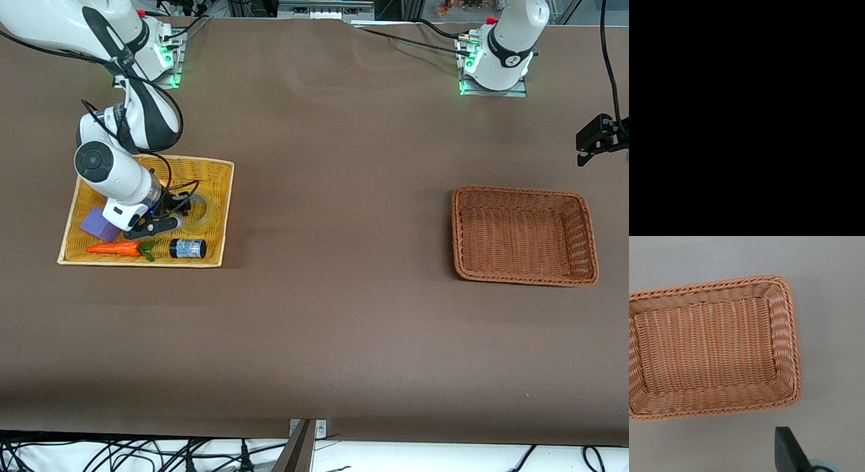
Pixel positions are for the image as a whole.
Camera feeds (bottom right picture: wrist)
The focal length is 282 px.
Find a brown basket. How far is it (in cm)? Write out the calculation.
Pixel: (701, 287)
Edge pixels: (696, 284), (712, 413)
Size in pixels = √((712 − 696)² + (413 − 284)²) = 130 px
Real size ≈ 24.1 cm
Depth = focal length × real size ÷ size in pixels = 282 × 24.1 ÷ 130 = 52.3 cm
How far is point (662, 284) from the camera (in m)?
0.57
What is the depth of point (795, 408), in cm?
57.9
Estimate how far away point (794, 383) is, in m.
0.52
